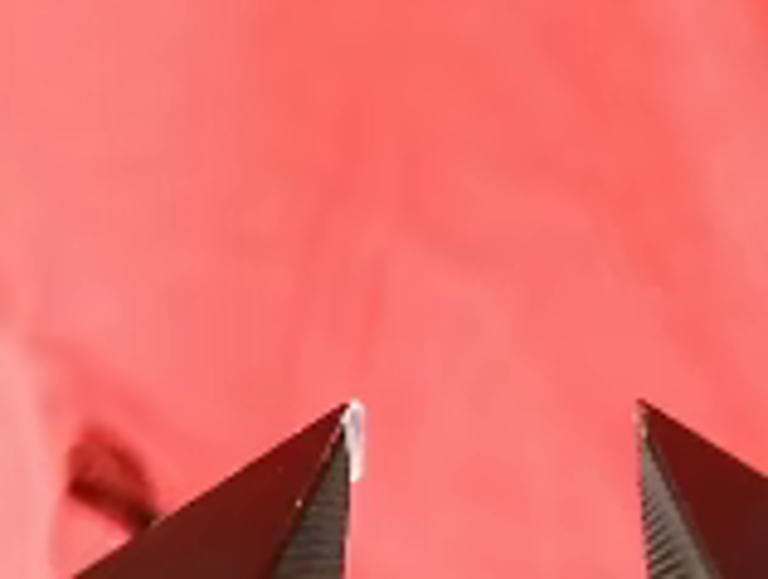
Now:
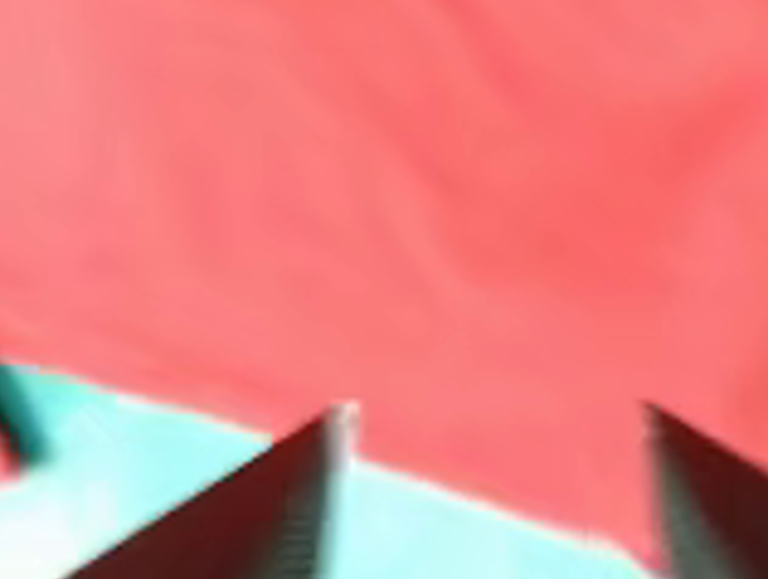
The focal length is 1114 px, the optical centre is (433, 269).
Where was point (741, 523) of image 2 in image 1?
on the gripper
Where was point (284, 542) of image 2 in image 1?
on the gripper
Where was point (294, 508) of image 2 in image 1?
on the gripper
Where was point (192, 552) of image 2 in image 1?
on the gripper
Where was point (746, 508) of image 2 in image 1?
on the gripper
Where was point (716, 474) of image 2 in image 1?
on the gripper
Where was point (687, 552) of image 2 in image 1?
on the gripper
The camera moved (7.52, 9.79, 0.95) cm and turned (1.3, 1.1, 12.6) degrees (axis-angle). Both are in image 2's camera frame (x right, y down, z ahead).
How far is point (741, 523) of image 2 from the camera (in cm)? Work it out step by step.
Same point in image 1: it moves with the camera, so can't triangulate
Estimated depth ≈ 12.8 cm
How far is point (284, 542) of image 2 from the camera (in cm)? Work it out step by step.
Same point in image 1: it moves with the camera, so can't triangulate
Estimated depth ≈ 12.6 cm
